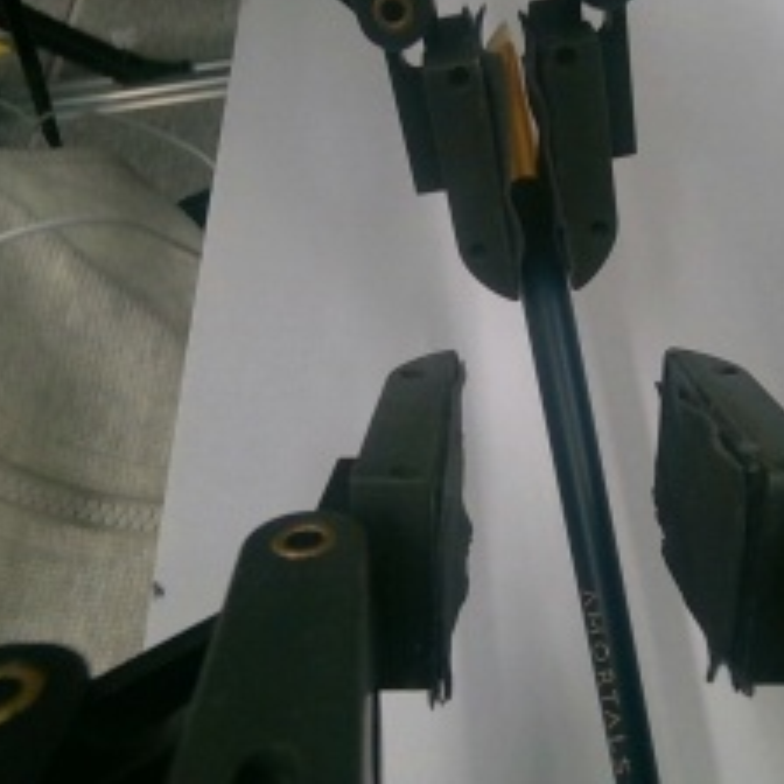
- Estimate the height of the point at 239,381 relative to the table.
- 0.0 in.
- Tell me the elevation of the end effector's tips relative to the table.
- 1.9 in.
